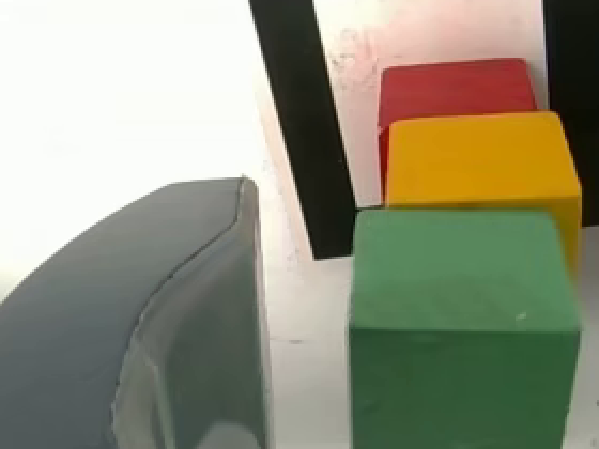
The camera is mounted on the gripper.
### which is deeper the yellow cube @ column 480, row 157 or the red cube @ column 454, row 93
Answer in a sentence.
Of the yellow cube @ column 480, row 157 and the red cube @ column 454, row 93, the camera is farther from the red cube.

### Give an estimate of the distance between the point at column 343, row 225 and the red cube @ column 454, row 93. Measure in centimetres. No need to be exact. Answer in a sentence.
The point at column 343, row 225 and the red cube @ column 454, row 93 are 7 centimeters apart.

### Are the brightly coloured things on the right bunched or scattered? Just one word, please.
Bunched

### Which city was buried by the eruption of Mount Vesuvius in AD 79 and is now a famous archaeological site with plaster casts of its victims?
The city was Pompeii, in what is now Italy.

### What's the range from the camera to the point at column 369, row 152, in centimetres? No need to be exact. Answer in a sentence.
Measured from the camera, the point at column 369, row 152 is 26 centimeters away.

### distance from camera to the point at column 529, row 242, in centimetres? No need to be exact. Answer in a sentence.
The camera sees the point at column 529, row 242 at a depth of 16 centimeters.

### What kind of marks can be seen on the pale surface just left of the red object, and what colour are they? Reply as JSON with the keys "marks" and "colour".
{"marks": "faint smudges", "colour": "reddish"}

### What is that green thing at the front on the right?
A green cube-shaped block

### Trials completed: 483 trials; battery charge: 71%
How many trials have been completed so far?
So far, 483 trials have been completed.

